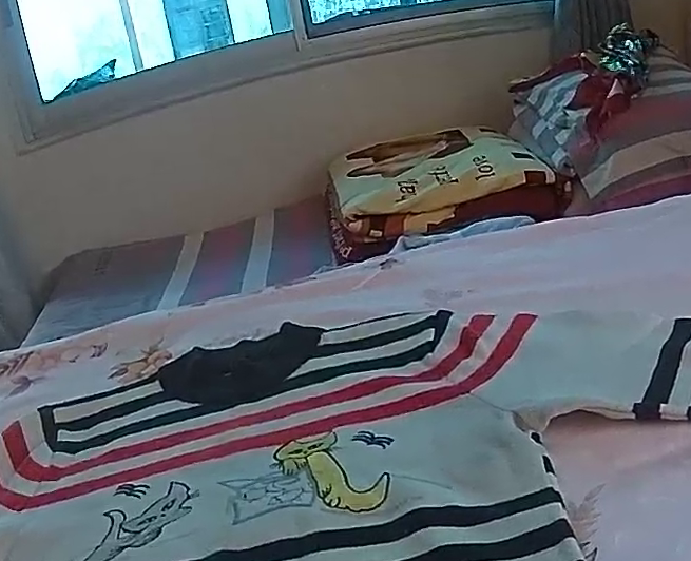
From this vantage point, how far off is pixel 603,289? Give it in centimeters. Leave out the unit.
71
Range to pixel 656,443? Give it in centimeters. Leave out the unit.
49
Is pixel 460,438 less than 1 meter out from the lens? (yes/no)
yes
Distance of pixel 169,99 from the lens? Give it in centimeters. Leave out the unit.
222
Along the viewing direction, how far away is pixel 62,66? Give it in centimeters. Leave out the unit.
233
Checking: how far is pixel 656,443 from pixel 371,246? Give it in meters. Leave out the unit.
1.20
